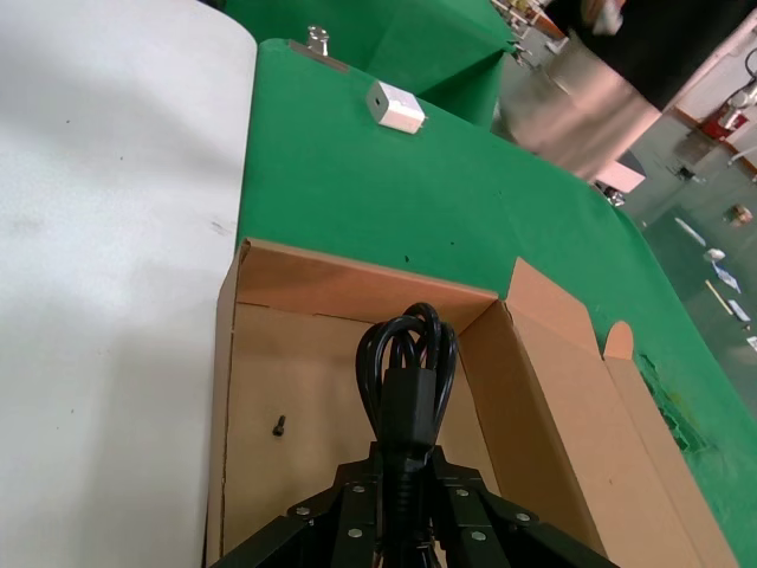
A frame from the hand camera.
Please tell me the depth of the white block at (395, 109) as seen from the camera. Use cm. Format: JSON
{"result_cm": 49.8}
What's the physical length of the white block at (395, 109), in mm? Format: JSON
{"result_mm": 67}
